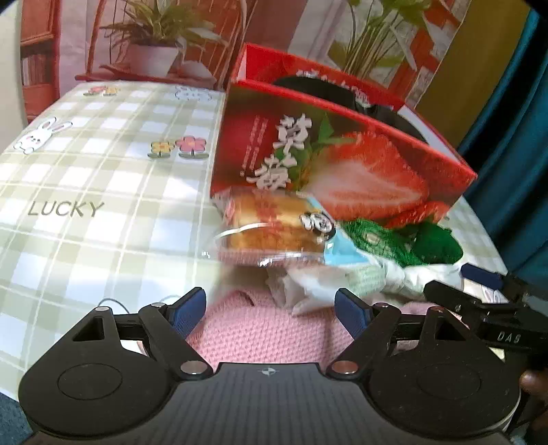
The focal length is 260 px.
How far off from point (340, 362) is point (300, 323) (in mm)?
117

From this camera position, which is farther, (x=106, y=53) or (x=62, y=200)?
(x=106, y=53)

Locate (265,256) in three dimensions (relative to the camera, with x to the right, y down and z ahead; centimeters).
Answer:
(-0.3, 1.7, 16.6)

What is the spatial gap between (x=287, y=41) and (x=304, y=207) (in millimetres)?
496

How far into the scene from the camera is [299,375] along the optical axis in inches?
2.23

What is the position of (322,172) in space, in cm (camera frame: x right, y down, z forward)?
(5.0, -5.4, 23.6)

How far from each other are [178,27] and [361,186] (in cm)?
54.7

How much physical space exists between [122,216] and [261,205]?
0.131 m

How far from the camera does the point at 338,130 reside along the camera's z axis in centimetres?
20.1

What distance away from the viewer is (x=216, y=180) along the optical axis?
0.788 ft

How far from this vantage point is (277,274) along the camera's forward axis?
7.73 inches

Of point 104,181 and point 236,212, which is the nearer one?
point 236,212

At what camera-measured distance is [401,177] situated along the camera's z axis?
241 millimetres

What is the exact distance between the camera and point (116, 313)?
15.7cm

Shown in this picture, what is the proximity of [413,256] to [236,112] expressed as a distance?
10.07 inches

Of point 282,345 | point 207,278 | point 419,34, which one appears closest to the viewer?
point 282,345

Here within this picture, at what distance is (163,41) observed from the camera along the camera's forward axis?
44.8cm

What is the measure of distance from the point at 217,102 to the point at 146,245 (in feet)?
1.070

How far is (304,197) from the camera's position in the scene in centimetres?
21.7

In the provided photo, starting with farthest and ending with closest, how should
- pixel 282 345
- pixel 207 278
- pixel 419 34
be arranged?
pixel 419 34 → pixel 207 278 → pixel 282 345

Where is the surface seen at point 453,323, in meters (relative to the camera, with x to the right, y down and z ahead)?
(0.069, 0.035, 0.073)

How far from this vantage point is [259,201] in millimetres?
197
